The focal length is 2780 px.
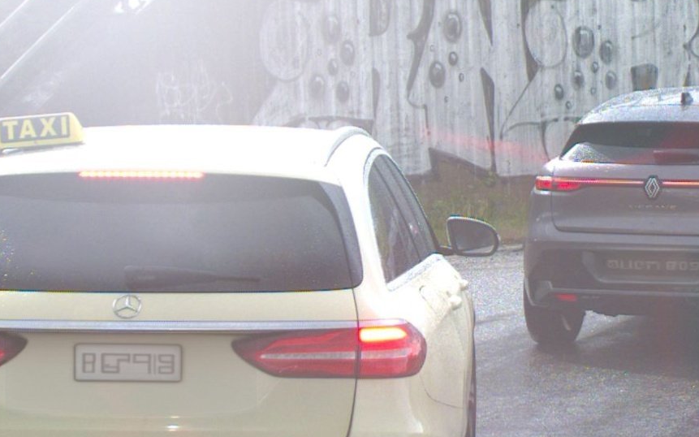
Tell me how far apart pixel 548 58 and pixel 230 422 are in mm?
19496

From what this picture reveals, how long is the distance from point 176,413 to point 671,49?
20.9 metres

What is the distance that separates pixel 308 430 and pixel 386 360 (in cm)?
29

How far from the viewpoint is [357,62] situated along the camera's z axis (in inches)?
982

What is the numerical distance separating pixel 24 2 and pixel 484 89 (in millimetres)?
5444

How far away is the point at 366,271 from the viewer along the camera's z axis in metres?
7.72

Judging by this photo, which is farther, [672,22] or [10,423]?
[672,22]

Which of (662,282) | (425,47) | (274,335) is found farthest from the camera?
(425,47)

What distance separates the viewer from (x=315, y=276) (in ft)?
25.4

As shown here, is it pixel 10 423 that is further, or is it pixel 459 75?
pixel 459 75

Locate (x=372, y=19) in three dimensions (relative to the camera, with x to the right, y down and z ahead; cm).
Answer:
(20, -178, 2506)

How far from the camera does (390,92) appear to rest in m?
25.2

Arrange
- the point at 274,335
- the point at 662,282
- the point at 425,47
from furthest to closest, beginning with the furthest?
the point at 425,47
the point at 662,282
the point at 274,335

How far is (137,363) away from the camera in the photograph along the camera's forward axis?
302 inches

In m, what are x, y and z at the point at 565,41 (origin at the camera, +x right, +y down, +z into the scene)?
(2.10, -1.72, 27.07)

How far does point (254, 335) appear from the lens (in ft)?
25.0

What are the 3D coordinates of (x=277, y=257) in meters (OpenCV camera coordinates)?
(-0.20, 0.11, 7.73)

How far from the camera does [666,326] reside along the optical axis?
1575 cm

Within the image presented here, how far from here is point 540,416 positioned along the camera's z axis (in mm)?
13451

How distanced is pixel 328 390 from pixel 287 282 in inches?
12.9

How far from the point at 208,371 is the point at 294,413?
0.27 metres

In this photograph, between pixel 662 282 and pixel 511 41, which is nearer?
pixel 662 282

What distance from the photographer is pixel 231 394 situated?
762 cm
